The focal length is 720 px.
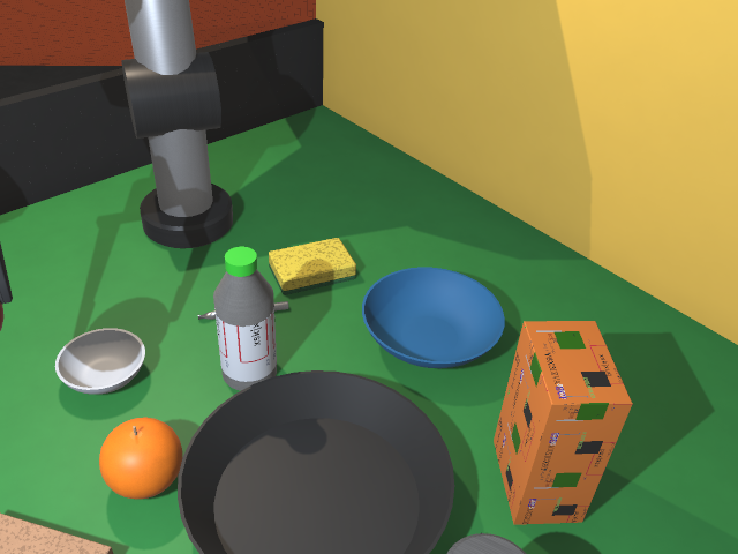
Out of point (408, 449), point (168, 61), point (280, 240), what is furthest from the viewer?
point (280, 240)

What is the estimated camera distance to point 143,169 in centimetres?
108.7

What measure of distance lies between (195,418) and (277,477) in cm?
11.3

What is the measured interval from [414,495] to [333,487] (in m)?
0.075

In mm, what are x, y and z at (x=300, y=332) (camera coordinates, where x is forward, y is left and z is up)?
(831, 79, -64)

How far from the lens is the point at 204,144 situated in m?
0.902

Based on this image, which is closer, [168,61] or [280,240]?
[168,61]

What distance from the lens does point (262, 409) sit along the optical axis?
2.336ft

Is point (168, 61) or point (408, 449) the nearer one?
point (408, 449)

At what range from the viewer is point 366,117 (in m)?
1.204

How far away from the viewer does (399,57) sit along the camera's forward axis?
1088 mm

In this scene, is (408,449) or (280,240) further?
(280,240)

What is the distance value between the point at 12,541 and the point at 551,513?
1.497 feet

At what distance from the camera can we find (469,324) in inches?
33.21

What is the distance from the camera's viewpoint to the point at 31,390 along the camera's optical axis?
746 mm

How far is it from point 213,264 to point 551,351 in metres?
0.482

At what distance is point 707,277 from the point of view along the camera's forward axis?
2.781ft

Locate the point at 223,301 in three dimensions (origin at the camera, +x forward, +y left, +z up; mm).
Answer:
(693, 140, -24)

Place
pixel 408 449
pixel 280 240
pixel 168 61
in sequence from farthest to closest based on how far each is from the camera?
1. pixel 280 240
2. pixel 168 61
3. pixel 408 449

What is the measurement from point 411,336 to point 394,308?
0.043m

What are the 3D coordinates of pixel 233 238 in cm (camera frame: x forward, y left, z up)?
(96.5, 18.1, 5.1)

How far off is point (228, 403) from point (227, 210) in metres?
0.343

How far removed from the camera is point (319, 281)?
0.888 m
